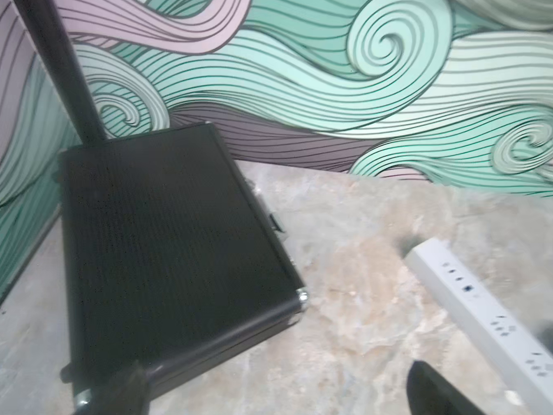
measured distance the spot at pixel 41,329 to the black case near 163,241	149 millimeters.
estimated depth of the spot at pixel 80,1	349 millimeters.
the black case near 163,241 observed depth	294 millimeters.
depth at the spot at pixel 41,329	282 millimeters.
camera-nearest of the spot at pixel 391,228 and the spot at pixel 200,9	The spot at pixel 200,9.
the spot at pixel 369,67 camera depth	397 millimeters.
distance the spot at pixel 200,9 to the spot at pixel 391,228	383 millimeters.
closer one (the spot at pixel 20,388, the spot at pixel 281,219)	The spot at pixel 20,388.
